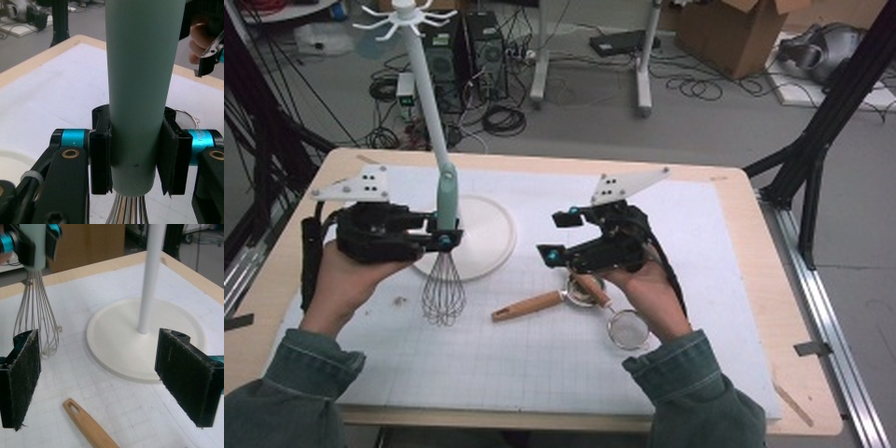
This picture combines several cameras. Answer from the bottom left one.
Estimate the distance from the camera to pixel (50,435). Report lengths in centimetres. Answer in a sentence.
The depth of pixel (50,435) is 25.9cm.
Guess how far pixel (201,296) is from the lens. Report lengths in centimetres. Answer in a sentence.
From the look of it, pixel (201,296) is 48.3cm from the camera.
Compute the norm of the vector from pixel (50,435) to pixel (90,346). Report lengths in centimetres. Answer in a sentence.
A string stretched from pixel (50,435) to pixel (90,346) would measure 15.6cm.
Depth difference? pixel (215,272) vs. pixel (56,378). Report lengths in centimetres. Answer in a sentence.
Depth-wise, pixel (215,272) exceeds pixel (56,378) by 152.4cm.
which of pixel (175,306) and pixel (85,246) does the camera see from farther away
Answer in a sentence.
Between pixel (85,246) and pixel (175,306), the one that lies farther from the camera is pixel (85,246).
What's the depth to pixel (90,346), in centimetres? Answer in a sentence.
Relative to the camera, pixel (90,346) sits at a depth of 35.8cm.
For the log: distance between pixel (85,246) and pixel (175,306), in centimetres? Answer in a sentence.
Pixel (85,246) and pixel (175,306) sit about 160.9cm from each other.
